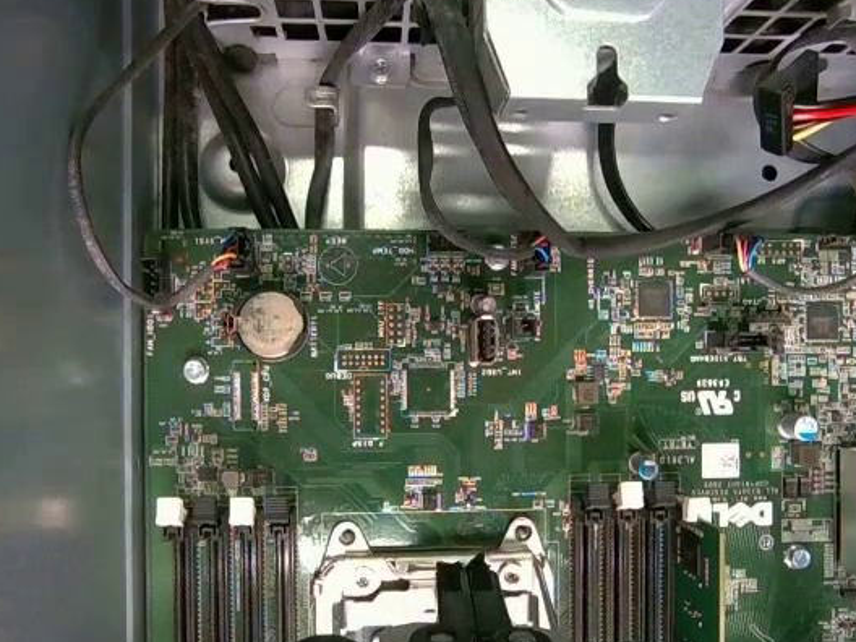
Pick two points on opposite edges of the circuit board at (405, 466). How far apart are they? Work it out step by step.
Real span ≈ 22.5 cm
Edges: (147, 464), (837, 471)
Span in pixels = √((837 - 147)² + (471 - 464)²) = 690 px
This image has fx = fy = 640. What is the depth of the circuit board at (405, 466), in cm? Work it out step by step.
Distance from the camera = focal length × real span / span in pixels = 640 × 22.5 / 690 = 20.9 cm
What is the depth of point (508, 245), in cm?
20.6
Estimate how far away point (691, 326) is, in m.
0.21
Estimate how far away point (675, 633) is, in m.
0.20
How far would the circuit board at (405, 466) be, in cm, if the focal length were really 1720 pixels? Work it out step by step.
Distance from the camera = focal length × real span / span in pixels = 1720 × 22.5 / 690 = 56.1 cm
